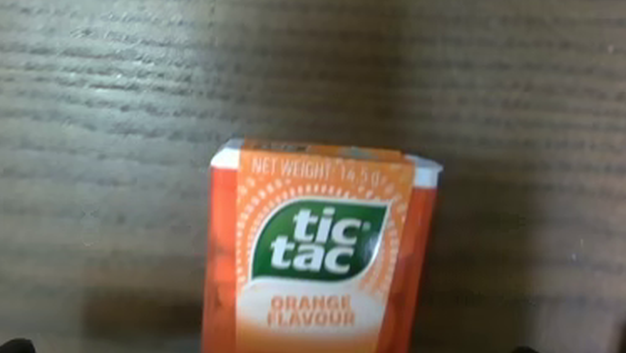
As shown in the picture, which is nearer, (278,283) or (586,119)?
(278,283)

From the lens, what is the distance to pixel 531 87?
0.11 metres

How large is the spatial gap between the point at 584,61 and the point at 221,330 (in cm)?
8.3

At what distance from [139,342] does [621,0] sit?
11.4cm

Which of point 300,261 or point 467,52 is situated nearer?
point 300,261

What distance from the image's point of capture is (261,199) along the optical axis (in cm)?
8.1

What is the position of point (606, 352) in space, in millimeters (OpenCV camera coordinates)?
(61, 37, 118)

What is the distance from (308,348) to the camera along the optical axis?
8.7 centimetres

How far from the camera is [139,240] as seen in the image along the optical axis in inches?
4.11

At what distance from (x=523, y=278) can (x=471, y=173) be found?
2.5cm

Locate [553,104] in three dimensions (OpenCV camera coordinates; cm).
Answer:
(4.5, -1.4, 10.8)

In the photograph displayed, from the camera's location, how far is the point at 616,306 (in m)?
0.12

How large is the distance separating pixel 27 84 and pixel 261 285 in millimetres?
59

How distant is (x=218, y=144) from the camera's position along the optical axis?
103mm

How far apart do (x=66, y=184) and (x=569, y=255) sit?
0.10m

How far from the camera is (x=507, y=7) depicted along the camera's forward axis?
0.10 m

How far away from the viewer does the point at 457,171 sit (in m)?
0.11

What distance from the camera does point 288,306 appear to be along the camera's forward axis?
85mm

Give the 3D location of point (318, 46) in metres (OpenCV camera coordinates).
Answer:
(0.001, -0.024, 0.102)

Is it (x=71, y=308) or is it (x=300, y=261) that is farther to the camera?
(x=71, y=308)
